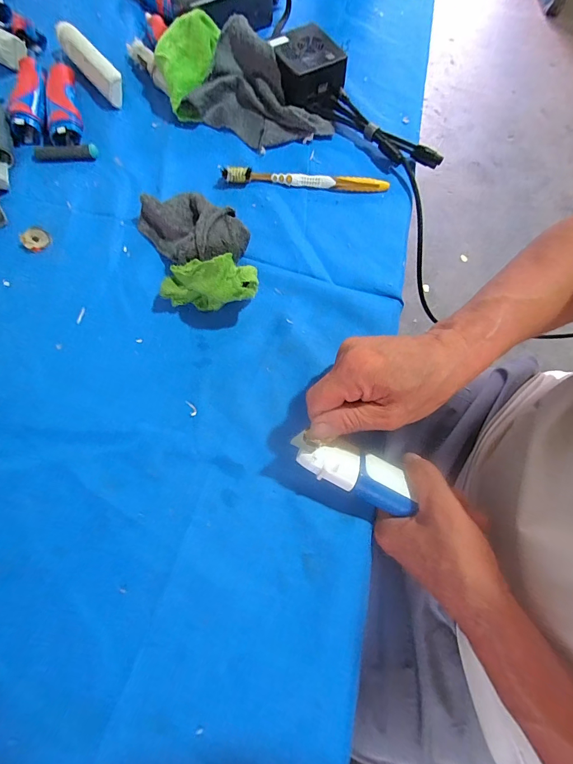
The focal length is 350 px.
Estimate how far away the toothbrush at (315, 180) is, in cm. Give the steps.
Edges: (221, 175), (389, 186)
Actual size parallel to the image plane ~ 19.0 cm
Apparent size = sqrt((389 - 221)**2 + (186 - 175)**2) = 168 px
Depth = focal length * actual size / apparent size = 350 * 19.0 / 168 = 39.6 cm
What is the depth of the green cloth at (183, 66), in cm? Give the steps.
Edges: (203, 10), (174, 113)
Actual size parallel to the image plane ~ 12.7 cm
Apparent size = sqrt((203 - 174)**2 + (113 - 10)**2) = 107 px
Depth = focal length * actual size / apparent size = 350 * 12.7 / 107 = 41.5 cm
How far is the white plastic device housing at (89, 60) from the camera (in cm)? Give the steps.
Edges: (56, 25), (122, 97)
Actual size parallel to the image plane ~ 12.3 cm
Apparent size = sqrt((122 - 56)**2 + (97 - 25)**2) = 98 px
Depth = focal length * actual size / apparent size = 350 * 12.3 / 98 = 43.9 cm
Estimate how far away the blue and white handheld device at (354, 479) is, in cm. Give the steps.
Edges: (291, 440), (416, 503)
Actual size parallel to the image plane ~ 10.8 cm
Apparent size = sqrt((416 - 291)**2 + (503 - 440)**2) = 140 px
Depth = focal length * actual size / apparent size = 350 * 10.8 / 140 = 27.0 cm
